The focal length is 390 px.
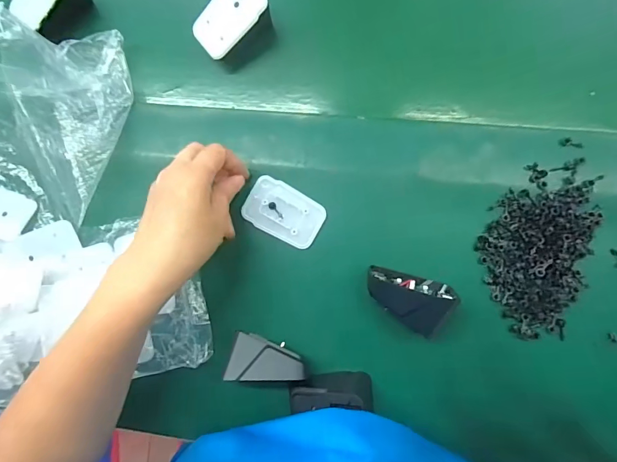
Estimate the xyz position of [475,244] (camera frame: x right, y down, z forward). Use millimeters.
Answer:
(140, 12, 332)

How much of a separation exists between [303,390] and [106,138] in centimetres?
28.9

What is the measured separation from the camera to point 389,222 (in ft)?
1.114

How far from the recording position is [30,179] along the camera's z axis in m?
0.365

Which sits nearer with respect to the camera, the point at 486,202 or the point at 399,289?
the point at 399,289

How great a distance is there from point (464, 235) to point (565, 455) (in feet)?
0.640

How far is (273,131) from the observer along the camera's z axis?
13.94 inches

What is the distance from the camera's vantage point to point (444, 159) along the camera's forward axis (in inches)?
13.45

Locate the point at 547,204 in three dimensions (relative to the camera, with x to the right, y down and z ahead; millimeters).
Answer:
(197, -22, 324)

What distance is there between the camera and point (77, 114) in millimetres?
358

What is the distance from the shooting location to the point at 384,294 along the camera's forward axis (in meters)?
0.305

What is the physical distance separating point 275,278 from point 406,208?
13.1 centimetres

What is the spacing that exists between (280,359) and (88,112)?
0.938ft

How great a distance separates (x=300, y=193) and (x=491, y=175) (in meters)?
0.164

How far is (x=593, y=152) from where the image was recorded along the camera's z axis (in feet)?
1.075

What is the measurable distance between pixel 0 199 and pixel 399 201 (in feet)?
1.211

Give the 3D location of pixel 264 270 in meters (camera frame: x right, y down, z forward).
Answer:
(-0.039, 0.035, 0.346)

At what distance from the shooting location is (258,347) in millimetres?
308

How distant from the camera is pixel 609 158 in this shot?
1.070ft

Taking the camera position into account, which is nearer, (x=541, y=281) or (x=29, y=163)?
(x=541, y=281)

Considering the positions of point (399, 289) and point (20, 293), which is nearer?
point (399, 289)
